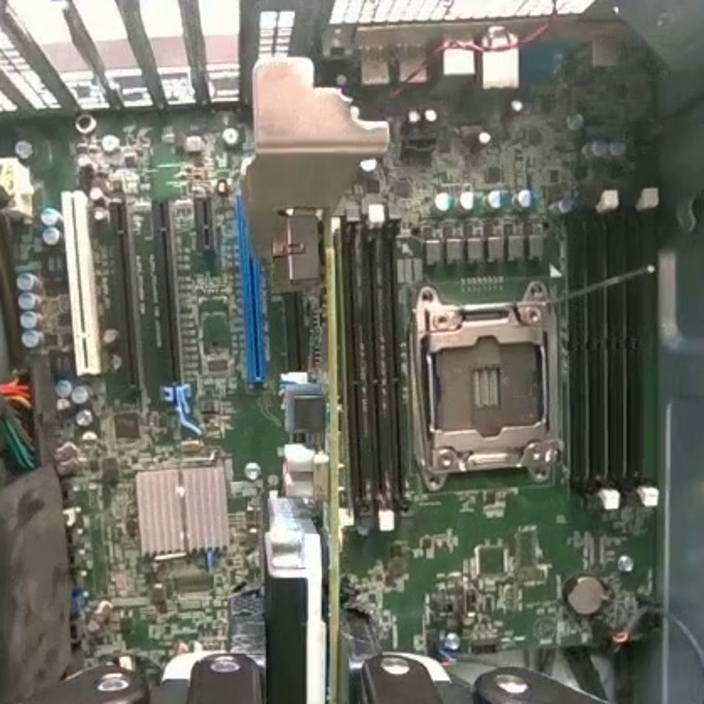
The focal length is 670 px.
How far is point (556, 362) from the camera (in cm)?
33.8
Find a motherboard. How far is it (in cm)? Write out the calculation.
Position in the image: (497, 413)
Opposite edges: (54, 422), (656, 329)
Size in pixels = √((656 - 54)² + (422 - 329)²) = 609 px
Physical size ≈ 31.0 cm
Depth = focal length × physical size / size in pixels = 670 × 31.0 / 609 = 34.1 cm
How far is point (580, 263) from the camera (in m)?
0.333
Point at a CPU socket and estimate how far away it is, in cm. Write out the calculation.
Position in the image: (487, 357)
Opposite edges: (481, 306), (489, 469)
Size in pixels = √((489 - 481)² + (469 - 306)²) = 163 px
Physical size ≈ 8.3 cm
Depth = focal length × physical size / size in pixels = 670 × 8.3 / 163 = 34.1 cm
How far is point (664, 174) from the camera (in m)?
0.323
